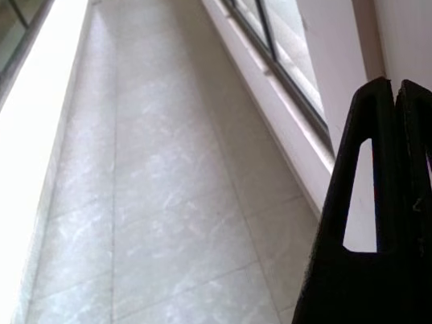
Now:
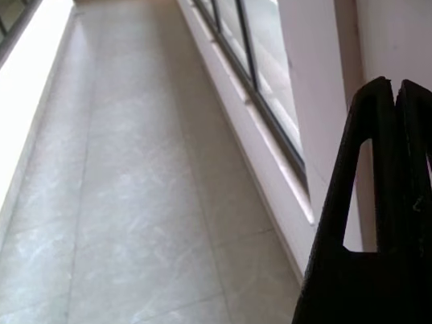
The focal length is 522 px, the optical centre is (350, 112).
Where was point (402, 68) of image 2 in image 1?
[414, 9]
